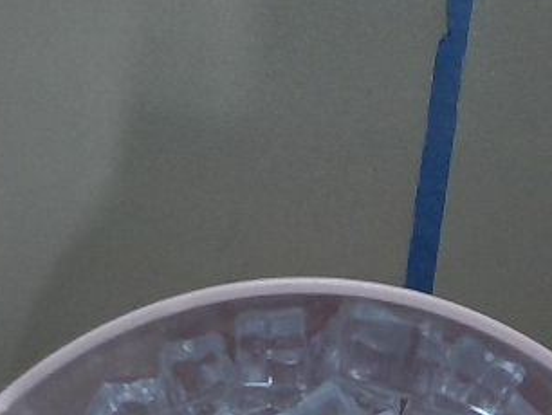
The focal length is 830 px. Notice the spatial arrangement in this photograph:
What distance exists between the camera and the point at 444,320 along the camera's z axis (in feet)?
0.638

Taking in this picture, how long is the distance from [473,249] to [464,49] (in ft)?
0.224

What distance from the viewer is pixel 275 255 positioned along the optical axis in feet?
0.936

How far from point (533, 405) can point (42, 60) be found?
0.190 metres

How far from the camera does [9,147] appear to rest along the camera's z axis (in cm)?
28.6

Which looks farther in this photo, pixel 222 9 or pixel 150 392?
pixel 222 9

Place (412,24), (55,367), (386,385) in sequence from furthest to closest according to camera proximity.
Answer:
(412,24) → (386,385) → (55,367)

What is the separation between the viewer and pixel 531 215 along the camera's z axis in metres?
0.283

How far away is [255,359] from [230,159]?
75 millimetres

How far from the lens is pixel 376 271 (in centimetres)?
28.5

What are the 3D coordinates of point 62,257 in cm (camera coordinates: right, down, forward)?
(-7.2, 1.6, 28.7)

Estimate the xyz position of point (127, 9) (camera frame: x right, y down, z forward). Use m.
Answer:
(-0.051, -0.068, 0.284)

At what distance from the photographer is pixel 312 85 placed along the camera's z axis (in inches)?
11.14

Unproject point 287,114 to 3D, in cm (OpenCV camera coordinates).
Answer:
(0.4, -3.2, 28.4)

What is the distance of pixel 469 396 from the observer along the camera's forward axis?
8.79 inches

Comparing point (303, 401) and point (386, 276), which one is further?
point (386, 276)

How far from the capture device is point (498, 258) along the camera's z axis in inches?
11.16

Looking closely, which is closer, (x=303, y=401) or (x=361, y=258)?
(x=303, y=401)

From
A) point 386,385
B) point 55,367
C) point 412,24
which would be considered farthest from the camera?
point 412,24

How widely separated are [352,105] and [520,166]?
61 mm

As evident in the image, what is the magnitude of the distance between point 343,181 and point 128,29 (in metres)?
0.090

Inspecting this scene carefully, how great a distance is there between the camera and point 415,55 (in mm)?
282

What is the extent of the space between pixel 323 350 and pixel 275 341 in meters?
0.014
